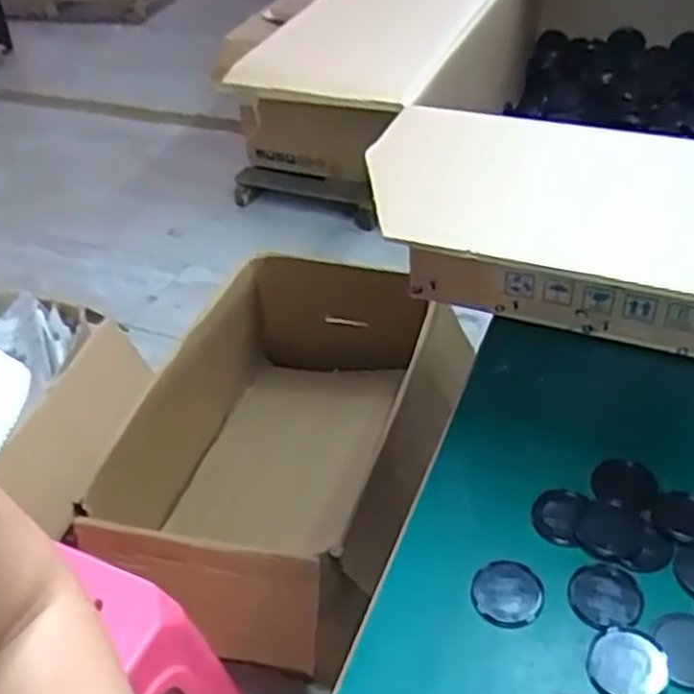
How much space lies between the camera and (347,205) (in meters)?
2.251

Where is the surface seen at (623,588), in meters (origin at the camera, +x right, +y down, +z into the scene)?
(0.199, 0.175, 0.543)

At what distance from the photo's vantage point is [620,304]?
714 mm

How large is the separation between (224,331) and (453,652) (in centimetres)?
97.7

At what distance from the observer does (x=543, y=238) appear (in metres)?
0.751

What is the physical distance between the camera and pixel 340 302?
60.71 inches

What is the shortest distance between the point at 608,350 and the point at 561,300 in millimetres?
66

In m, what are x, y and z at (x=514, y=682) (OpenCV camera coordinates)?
(0.111, 0.224, 0.501)

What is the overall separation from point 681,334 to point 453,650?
37.4 centimetres

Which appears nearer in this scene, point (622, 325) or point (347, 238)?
point (622, 325)

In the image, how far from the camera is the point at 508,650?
519 millimetres

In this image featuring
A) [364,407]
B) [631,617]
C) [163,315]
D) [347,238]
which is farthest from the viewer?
[347,238]

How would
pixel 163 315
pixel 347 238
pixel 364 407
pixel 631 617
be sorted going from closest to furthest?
pixel 631 617
pixel 364 407
pixel 163 315
pixel 347 238

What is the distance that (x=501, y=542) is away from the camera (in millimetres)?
581

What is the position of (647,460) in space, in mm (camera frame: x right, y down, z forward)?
(250, 94, 628)

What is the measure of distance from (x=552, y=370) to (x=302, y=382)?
0.917 metres

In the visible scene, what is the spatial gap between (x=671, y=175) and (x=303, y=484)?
82.7cm

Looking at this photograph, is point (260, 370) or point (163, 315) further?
point (163, 315)

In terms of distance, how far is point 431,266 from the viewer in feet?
2.547

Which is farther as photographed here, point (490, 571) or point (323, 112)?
point (323, 112)

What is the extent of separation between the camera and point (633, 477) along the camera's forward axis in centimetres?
61.7

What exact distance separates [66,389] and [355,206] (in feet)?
3.485

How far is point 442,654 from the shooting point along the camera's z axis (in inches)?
20.41
